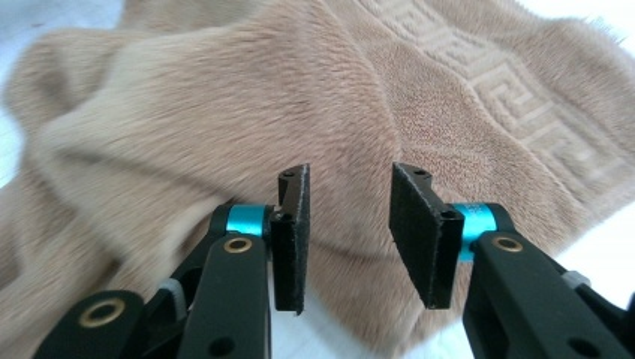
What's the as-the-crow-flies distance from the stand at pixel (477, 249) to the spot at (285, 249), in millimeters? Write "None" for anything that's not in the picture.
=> None
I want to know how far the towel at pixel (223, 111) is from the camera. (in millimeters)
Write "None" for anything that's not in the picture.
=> 184
